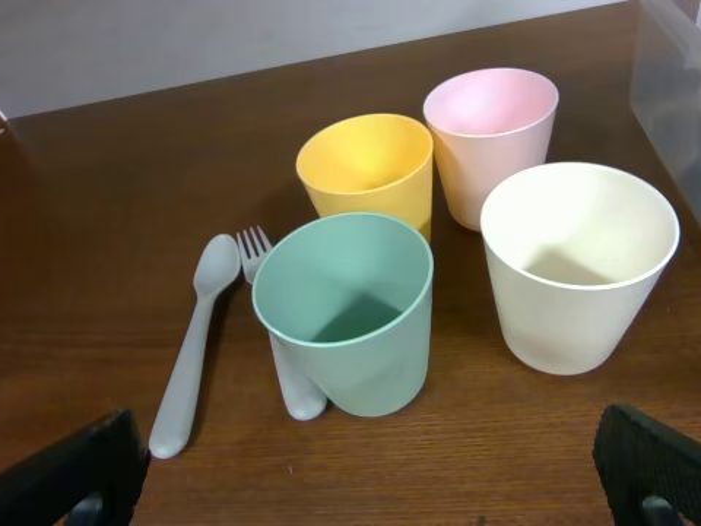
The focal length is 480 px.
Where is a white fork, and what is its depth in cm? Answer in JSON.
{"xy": [304, 399], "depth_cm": 25.2}
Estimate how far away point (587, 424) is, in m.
0.221
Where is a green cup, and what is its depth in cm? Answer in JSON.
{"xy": [342, 284], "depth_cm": 25.1}
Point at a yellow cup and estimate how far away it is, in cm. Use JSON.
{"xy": [365, 158], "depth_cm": 29.8}
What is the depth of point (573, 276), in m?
0.248
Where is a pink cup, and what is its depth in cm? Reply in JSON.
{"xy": [488, 108], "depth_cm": 31.0}
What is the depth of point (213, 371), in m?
0.282
